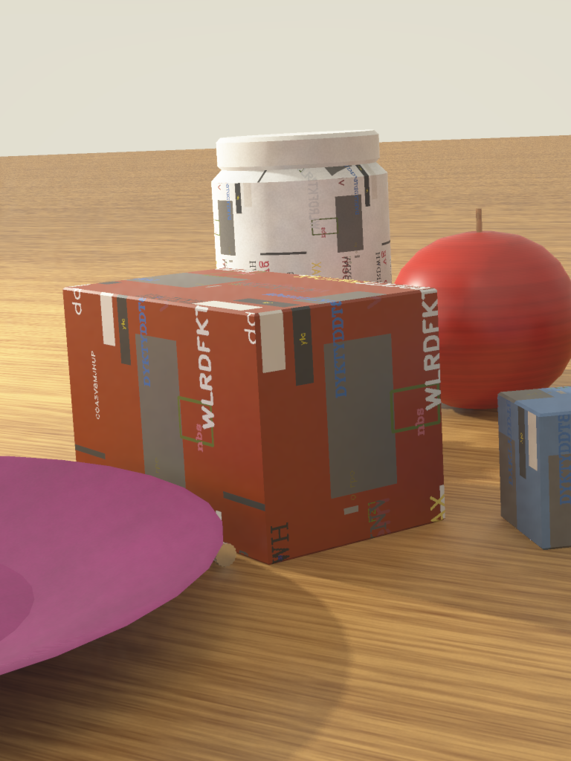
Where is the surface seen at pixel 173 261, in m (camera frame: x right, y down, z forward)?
(-0.105, -0.112, 1.421)

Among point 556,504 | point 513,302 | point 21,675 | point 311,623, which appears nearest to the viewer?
point 21,675

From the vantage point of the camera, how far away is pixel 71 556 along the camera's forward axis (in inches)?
17.47

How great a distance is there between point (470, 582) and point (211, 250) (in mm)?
1104

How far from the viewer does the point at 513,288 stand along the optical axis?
0.625m

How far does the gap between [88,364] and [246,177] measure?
7.32 inches

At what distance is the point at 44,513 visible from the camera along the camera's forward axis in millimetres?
479

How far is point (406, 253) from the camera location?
138.1 cm

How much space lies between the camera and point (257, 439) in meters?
0.447

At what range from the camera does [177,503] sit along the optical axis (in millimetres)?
451

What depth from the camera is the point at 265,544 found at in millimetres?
452

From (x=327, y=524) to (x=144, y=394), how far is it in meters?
0.080

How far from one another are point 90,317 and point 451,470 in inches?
5.67

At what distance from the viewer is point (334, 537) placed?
1.528 feet

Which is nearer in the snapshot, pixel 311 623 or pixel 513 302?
pixel 311 623

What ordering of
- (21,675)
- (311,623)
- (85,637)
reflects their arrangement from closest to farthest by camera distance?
(85,637) → (21,675) → (311,623)

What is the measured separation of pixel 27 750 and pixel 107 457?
20.6 cm

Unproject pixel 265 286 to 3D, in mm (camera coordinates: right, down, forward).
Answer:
(-7, -31, 506)

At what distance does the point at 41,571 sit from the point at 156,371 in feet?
0.270

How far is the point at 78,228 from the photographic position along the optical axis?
1.923 metres

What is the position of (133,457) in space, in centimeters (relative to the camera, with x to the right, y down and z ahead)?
(-5.1, 2.6, 51.2)

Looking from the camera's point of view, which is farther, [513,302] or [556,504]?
[513,302]
